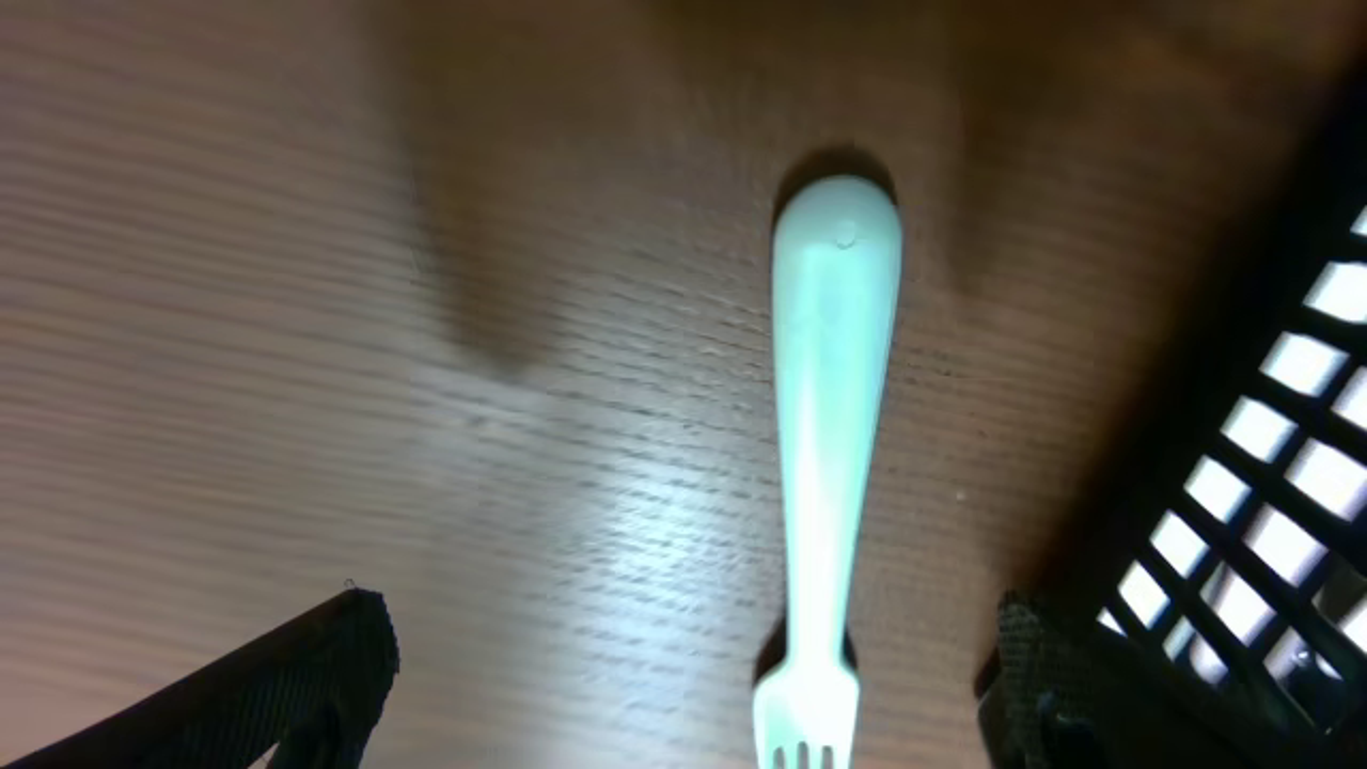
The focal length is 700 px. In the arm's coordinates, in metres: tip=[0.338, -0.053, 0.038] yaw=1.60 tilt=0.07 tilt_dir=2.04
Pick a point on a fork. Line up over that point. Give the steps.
Fork: at (838, 231)
Where the gripper would land: (668, 449)
Gap right in the image ~ 0.028 m
Gap up in the image ~ 0.045 m
Image right, in the arm's axes = (cos(yaw), sin(yaw)) = (cos(1.60), sin(1.60)) = (-0.029, 1.000)
Image up, in the arm's axes = (-sin(yaw), cos(yaw)) = (-1.000, -0.029)
Move = gap right * image right + gap up * image up = 0.028 * (-0.029, 1.000) + 0.045 * (-1.000, -0.029) = (-0.046, 0.027) m
Target = tip + move = (0.338, -0.053) + (-0.046, 0.027) = (0.292, -0.026) m
Distance to move = sqrt((-0.046)**2 + 0.027**2) = 0.053 m
Lined up already (within 0.02 m)? 0.053 >= 0.02, so no
